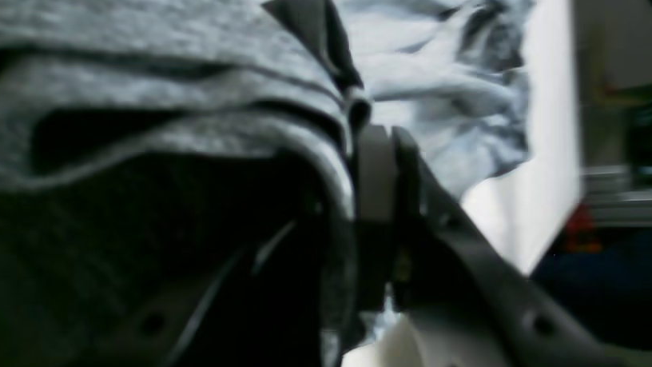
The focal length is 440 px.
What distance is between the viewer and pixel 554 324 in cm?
6.1

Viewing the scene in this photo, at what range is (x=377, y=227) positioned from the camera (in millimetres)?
95

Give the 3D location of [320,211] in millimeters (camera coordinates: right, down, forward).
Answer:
(-1, 6, 95)

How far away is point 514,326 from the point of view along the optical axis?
6.0 centimetres

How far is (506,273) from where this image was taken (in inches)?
2.76

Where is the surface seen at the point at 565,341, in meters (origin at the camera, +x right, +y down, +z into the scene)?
(0.034, 0.022, 0.058)

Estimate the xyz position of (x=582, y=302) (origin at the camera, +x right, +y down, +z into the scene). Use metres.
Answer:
(0.515, 0.239, 0.829)

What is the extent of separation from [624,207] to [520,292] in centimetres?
98.1

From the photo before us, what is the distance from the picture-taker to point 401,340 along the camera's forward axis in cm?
25.7

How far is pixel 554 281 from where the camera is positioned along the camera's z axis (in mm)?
878

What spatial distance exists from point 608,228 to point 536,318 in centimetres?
101.5

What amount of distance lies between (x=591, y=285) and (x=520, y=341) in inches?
37.38

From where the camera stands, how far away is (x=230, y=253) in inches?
3.12

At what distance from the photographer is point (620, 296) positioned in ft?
2.625

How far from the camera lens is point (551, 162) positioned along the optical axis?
572 mm
